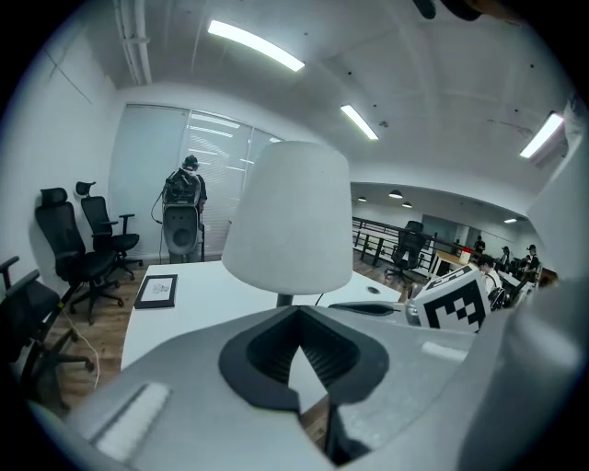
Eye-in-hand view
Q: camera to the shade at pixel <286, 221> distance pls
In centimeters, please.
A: 14.3 cm.
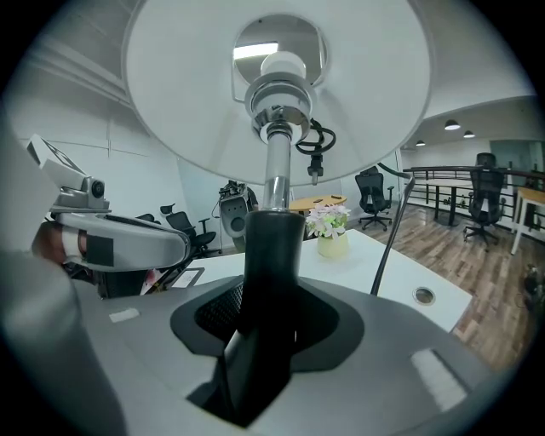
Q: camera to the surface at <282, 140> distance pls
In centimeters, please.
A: 7.9 cm.
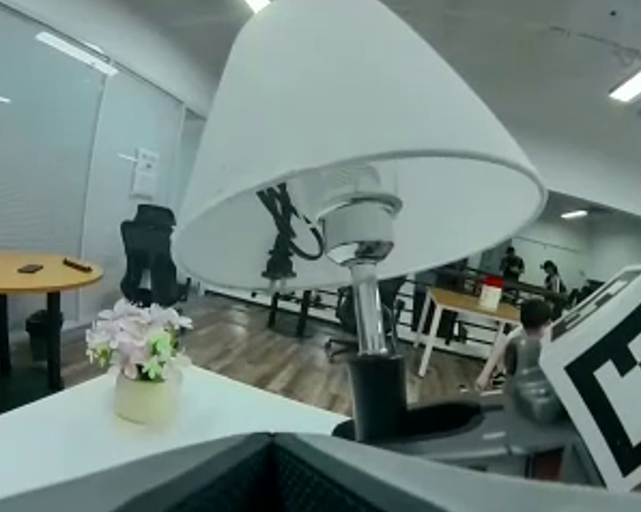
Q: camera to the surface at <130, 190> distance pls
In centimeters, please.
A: 263.9 cm.
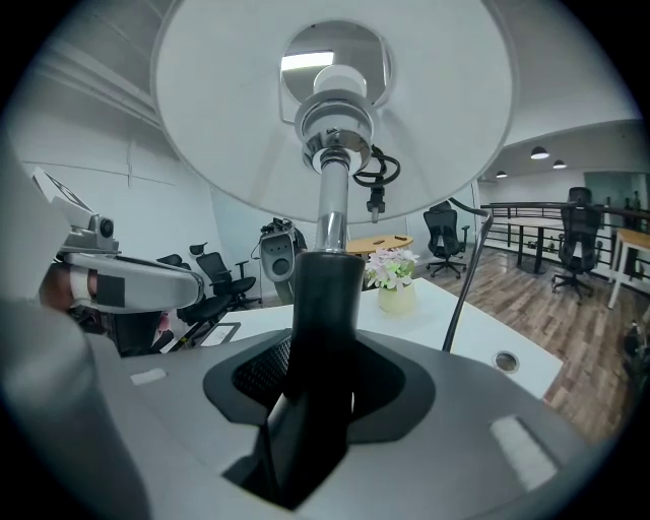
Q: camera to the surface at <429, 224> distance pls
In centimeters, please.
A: 196.8 cm.
